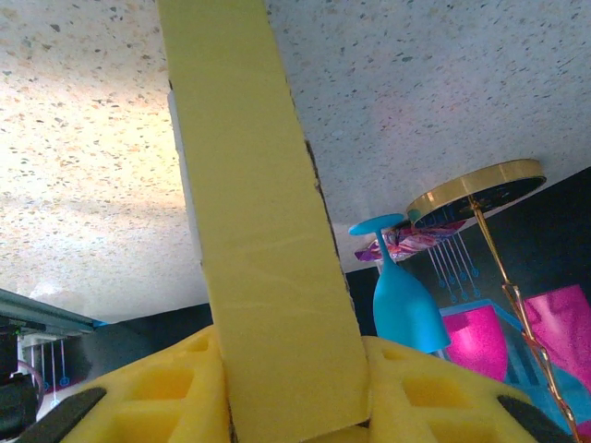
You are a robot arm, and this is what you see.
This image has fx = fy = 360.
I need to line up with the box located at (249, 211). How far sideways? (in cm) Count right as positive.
-1.2
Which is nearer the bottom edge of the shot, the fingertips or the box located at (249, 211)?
the fingertips
